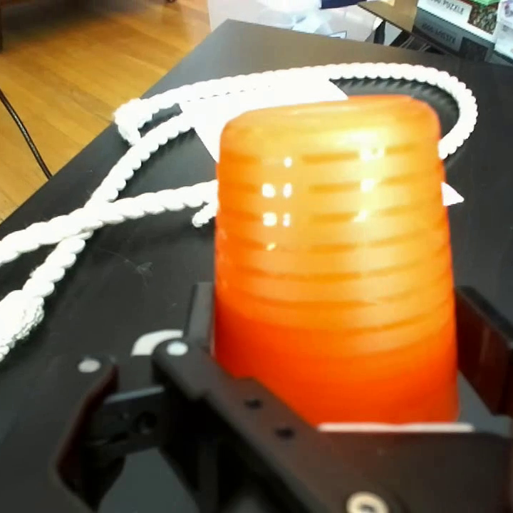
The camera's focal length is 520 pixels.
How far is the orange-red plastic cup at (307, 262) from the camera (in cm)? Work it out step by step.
Real size ≈ 6.3 cm
Edge pixels: (215, 266), (450, 257)
Apparent size = √((450 - 215)² + (266 - 257)²) = 235 px
Distance = focal length · real size / apparent size = 520 · 6.3 / 235 = 13.9 cm
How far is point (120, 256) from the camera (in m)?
0.287
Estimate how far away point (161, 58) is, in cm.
170.8
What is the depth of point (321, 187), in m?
0.123
